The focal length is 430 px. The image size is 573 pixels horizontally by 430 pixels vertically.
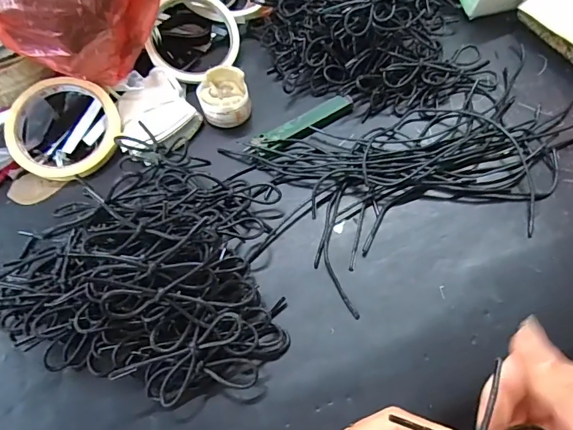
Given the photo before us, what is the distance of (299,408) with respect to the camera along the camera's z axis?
0.272m

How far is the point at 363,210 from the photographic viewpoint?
1.124 ft

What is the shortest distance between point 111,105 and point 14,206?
0.389 feet

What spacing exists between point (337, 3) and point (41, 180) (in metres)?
0.314

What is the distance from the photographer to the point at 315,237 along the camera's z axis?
0.336 metres

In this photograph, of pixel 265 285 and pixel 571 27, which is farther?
pixel 571 27

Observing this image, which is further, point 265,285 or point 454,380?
point 265,285

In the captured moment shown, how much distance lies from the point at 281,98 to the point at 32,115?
0.730 ft

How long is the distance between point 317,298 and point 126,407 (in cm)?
14.2

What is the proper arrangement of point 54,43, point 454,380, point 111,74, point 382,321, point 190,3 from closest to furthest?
point 454,380, point 382,321, point 54,43, point 111,74, point 190,3

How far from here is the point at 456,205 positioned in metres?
0.339

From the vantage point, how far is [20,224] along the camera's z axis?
36.5 centimetres

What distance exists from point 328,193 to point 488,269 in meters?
0.140

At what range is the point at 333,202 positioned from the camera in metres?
0.346

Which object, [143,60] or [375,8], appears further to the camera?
[143,60]

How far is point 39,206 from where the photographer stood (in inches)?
14.90

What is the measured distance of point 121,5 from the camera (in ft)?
1.244

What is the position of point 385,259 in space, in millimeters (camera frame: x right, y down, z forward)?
(76, 34, 321)

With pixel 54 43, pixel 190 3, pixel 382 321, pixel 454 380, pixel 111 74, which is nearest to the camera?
pixel 454 380

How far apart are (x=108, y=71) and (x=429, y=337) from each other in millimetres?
358

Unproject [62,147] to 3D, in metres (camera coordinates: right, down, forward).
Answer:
(-0.194, -0.059, 0.389)

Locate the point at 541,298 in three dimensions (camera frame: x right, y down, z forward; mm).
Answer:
(178, 58, 287)

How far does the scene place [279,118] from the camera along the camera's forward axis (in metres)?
0.418
